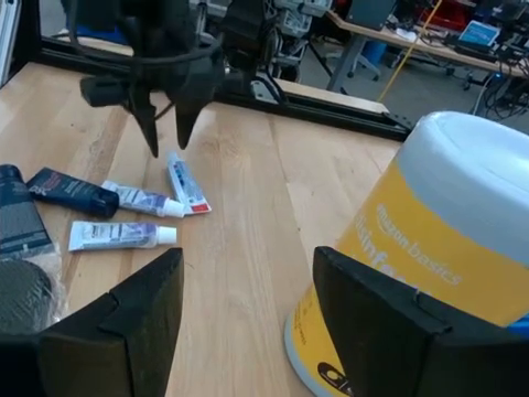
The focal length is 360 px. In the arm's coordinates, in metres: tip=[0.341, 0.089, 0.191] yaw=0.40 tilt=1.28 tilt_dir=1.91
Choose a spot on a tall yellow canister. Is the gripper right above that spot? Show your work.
Tall yellow canister: pixel (455, 227)
Where the gripper would land: below the image
Gap right in the image ≈ 0.111 m
Gap up in the image ≈ 0.052 m
Image right, in the arm's axes = (cos(yaw), sin(yaw)) = (cos(0.40), sin(0.40)) = (0.921, 0.389)
Image up, in the arm's axes = (-sin(yaw), cos(yaw)) = (-0.389, 0.921)
Move = gap right × image right + gap up × image up = 0.111 × (0.921, 0.389) + 0.052 × (-0.389, 0.921) = (0.082, 0.091) m
Goal = tip + move = (0.341, 0.089) + (0.082, 0.091) = (0.423, 0.180) m
Distance to move = √(0.082² + 0.091²) = 0.122 m
Lined up (within 0.02 m)? 0.122 ≥ 0.02, so no
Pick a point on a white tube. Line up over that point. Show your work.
White tube: pixel (93, 236)
Where the gripper would land: below the image
Gap right in the image ≈ -0.093 m
Gap up in the image ≈ 0.171 m
Image right, in the arm's axes = (cos(yaw), sin(yaw)) = (cos(0.40), sin(0.40)) = (0.921, 0.389)
Image up, in the arm's axes = (-sin(yaw), cos(yaw)) = (-0.389, 0.921)
Move = gap right × image right + gap up × image up = -0.093 × (0.921, 0.389) + 0.171 × (-0.389, 0.921) = (-0.152, 0.121) m
Goal = tip + move = (0.341, 0.089) + (-0.152, 0.121) = (0.189, 0.210) m
Distance to move = √((-0.152)² + 0.121²) = 0.194 m
Already lined up (within 0.02 m)? 0.194 ≥ 0.02, so no
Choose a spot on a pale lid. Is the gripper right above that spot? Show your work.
Pale lid: pixel (165, 232)
Where the gripper would land: below the image
Gap right in the image ≈ -0.026 m
Gap up in the image ≈ 0.186 m
Image right, in the arm's axes = (cos(yaw), sin(yaw)) = (cos(0.40), sin(0.40)) = (0.921, 0.389)
Image up, in the arm's axes = (-sin(yaw), cos(yaw)) = (-0.389, 0.921)
Move = gap right × image right + gap up × image up = -0.026 × (0.921, 0.389) + 0.186 × (-0.389, 0.921) = (-0.096, 0.161) m
Goal = tip + move = (0.341, 0.089) + (-0.096, 0.161) = (0.245, 0.250) m
Distance to move = √((-0.096)² + 0.161²) = 0.187 m
Lined up (within 0.02 m)? 0.187 ≥ 0.02, so no
